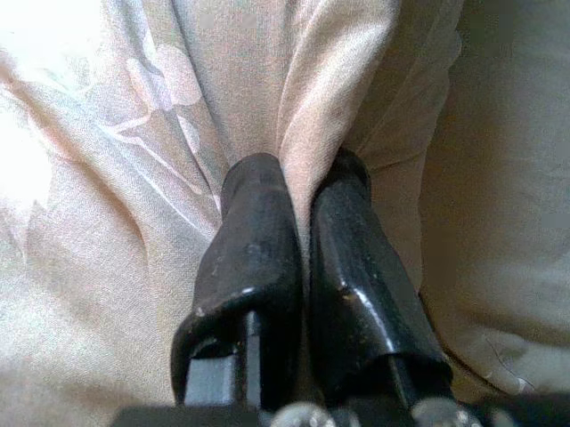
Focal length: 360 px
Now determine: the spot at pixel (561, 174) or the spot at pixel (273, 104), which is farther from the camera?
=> spot at pixel (561, 174)
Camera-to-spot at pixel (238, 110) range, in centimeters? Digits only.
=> 9.2
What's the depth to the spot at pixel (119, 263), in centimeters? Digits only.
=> 9.1
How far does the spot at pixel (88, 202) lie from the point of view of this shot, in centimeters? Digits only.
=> 9.5
